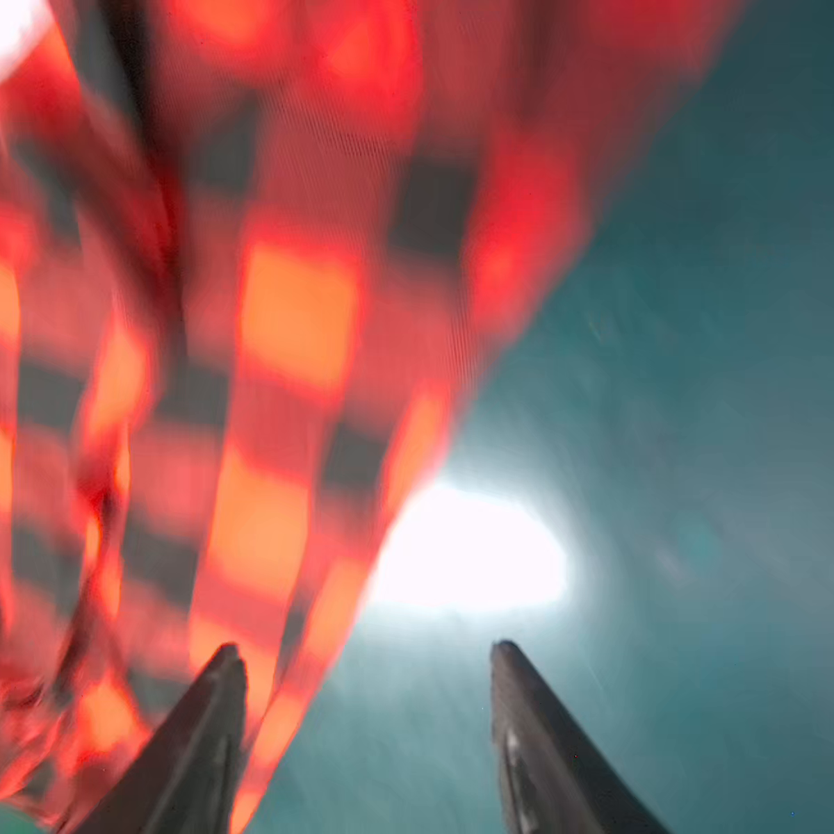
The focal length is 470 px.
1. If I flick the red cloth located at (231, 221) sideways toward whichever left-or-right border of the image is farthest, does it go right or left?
Right
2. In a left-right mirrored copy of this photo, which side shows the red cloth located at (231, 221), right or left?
Right
